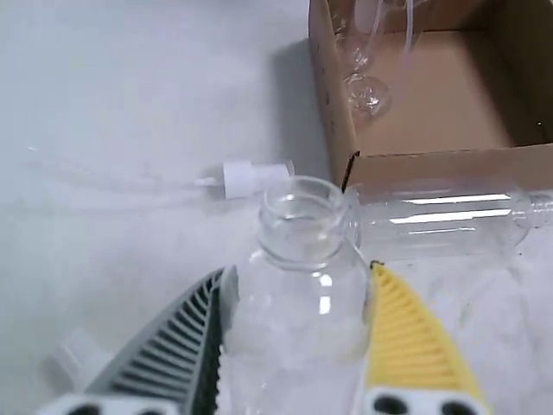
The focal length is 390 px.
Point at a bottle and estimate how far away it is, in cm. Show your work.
Location: (430, 218)
Opposite edges: (448, 180), (452, 255)
Size in the image = sqrt((452 - 448)^2 + (255 - 180)^2) = 75 px
Physical size: about 4.4 cm
Distance from the camera = focal length * physical size / size in the image = 390 * 4.4 / 75 = 22.9 cm
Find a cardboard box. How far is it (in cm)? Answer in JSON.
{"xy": [471, 117], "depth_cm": 27.5}
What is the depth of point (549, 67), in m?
0.247
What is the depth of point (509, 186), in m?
0.236
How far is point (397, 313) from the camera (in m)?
0.105
